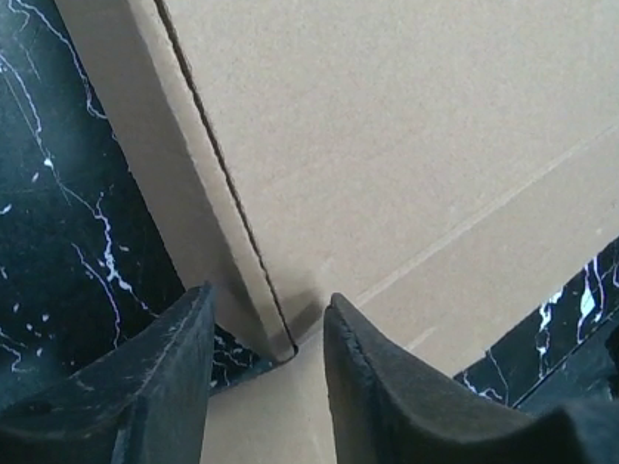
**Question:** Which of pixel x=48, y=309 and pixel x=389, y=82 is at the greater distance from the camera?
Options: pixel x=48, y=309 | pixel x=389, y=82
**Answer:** pixel x=48, y=309

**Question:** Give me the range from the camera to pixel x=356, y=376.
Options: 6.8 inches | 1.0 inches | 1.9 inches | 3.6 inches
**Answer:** 3.6 inches

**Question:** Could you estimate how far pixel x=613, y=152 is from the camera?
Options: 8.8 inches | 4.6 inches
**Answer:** 8.8 inches

